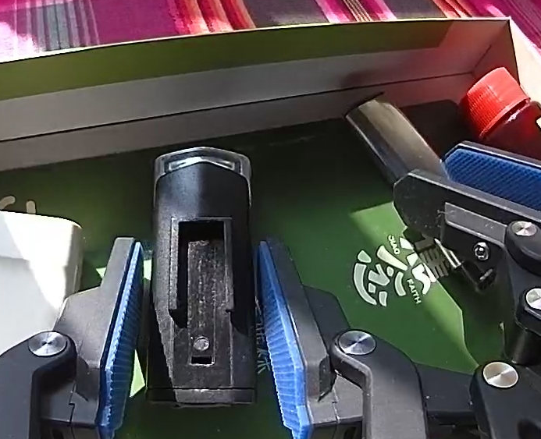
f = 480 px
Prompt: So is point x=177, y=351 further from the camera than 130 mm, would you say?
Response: No.

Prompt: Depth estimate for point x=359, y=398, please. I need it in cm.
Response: 7.9 cm.

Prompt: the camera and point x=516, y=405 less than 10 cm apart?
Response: Yes.

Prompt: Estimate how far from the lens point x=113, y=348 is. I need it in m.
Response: 0.084 m.

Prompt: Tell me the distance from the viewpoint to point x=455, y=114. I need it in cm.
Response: 18.6 cm.

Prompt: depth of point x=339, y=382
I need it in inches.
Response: 3.3 in.

